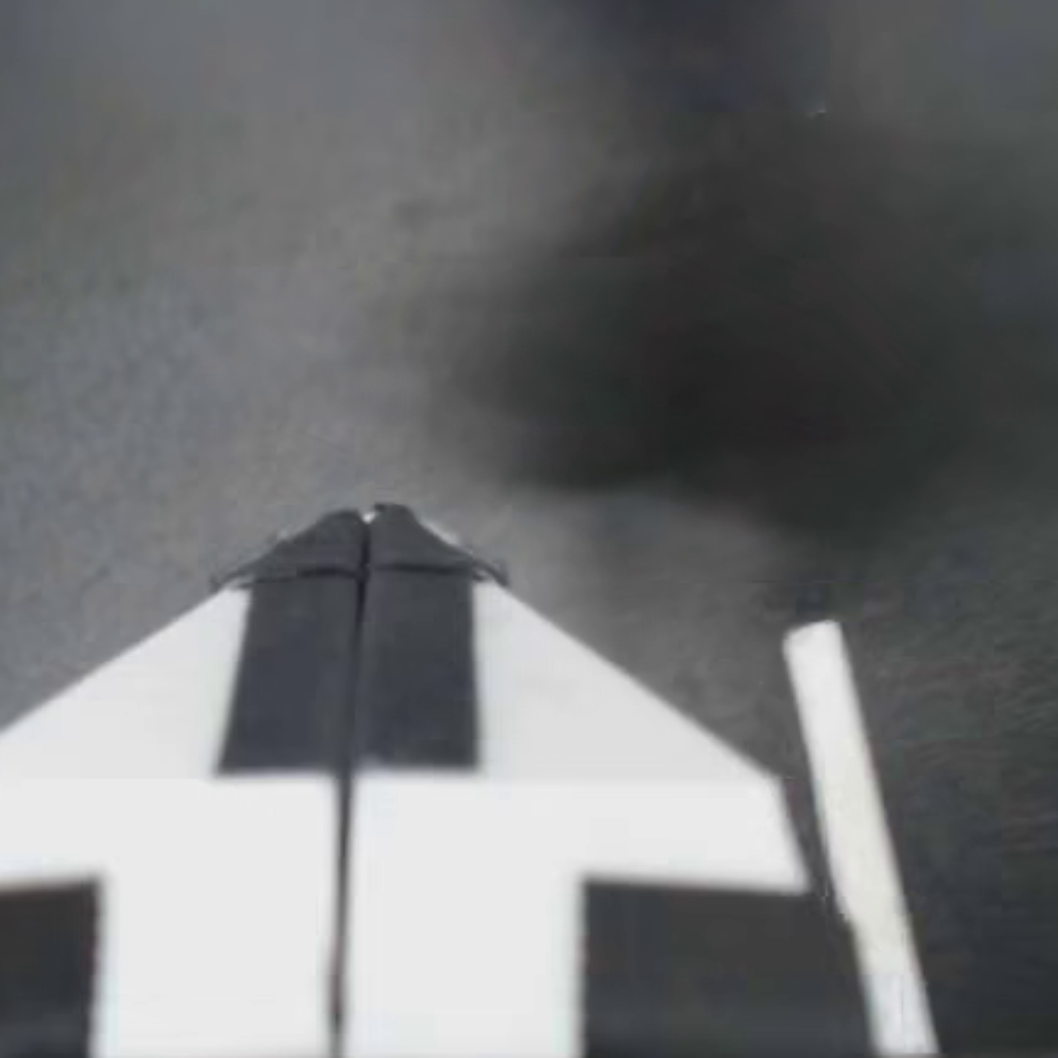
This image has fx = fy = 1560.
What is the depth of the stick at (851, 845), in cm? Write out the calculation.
Actual size ≈ 1.2 cm
Edge pixels: (826, 851), (891, 836)
Size in pixels = √((891 - 826)² + (851 - 836)²) = 67 px
Distance from the camera = focal length · actual size / size in pixels = 1560 · 1.2 / 67 = 27.9 cm
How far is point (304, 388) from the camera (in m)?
0.370
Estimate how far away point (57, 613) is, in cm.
35.3
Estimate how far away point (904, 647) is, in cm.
29.8
